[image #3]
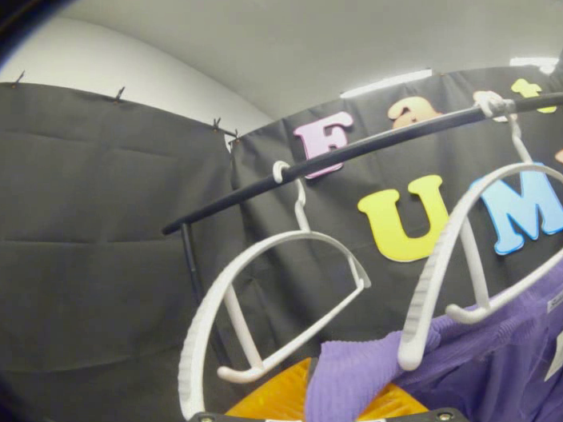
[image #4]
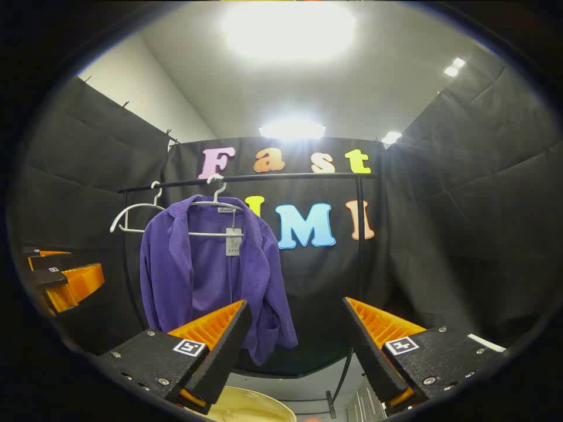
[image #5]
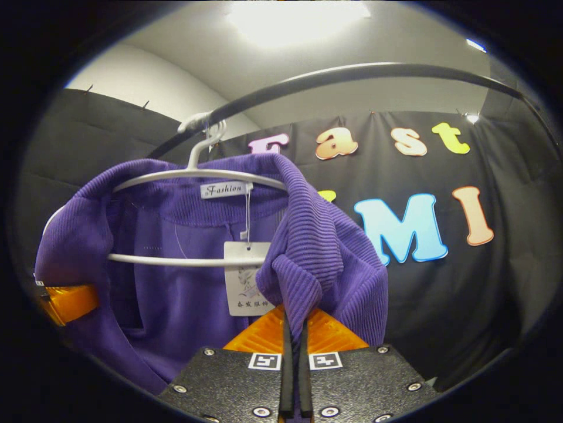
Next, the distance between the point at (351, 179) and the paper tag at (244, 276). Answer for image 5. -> 30.1 inches.
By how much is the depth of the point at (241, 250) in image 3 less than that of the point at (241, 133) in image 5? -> 61.9 inches.
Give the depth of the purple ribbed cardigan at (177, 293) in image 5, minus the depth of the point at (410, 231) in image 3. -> -24.5 inches.
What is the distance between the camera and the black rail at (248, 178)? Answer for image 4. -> 20.8 inches.
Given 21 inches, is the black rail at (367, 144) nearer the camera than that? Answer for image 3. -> Yes.
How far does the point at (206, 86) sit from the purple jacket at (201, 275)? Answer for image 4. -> 107.1 inches.
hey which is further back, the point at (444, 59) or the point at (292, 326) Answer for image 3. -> The point at (444, 59).
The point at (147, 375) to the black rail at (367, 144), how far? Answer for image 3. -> 33.4 inches.
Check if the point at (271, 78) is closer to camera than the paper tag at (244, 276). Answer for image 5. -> No.
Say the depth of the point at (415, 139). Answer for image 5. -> 29.0 inches.
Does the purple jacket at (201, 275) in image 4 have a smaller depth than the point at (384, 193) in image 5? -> Yes.
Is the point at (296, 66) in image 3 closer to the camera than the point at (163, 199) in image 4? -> No.
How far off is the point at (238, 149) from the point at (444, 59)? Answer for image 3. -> 102.7 inches.
